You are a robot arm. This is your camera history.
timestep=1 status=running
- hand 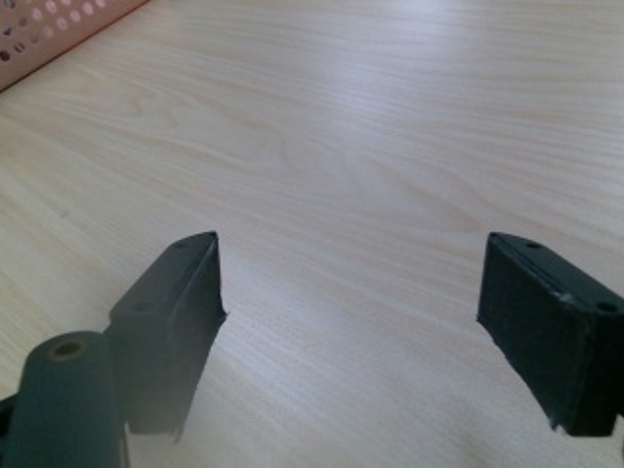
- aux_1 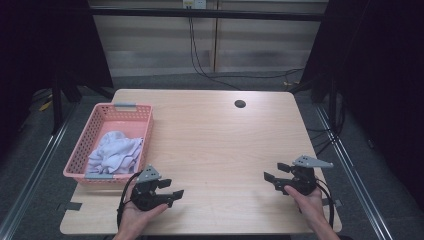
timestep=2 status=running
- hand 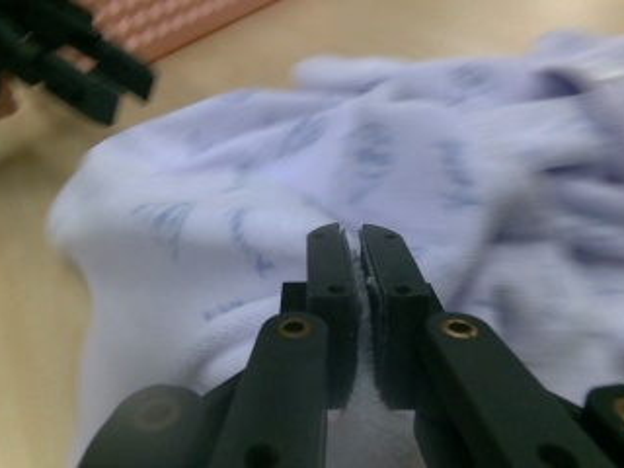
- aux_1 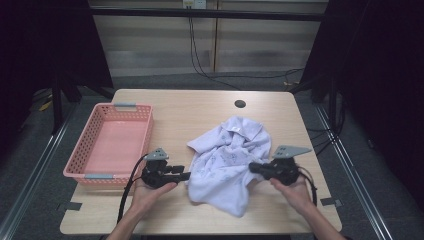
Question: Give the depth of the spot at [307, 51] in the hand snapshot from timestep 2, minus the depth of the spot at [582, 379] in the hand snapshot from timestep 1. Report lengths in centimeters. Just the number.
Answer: 28.1

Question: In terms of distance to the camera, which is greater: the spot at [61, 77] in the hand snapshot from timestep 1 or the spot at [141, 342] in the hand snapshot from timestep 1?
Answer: spot at [61, 77] in the hand snapshot from timestep 1

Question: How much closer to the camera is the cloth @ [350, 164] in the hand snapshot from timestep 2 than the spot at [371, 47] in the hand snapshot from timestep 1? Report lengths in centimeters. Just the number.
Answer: 11.7

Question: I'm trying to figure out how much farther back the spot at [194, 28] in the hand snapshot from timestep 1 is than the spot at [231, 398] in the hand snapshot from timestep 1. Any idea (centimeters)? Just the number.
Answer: 22.3

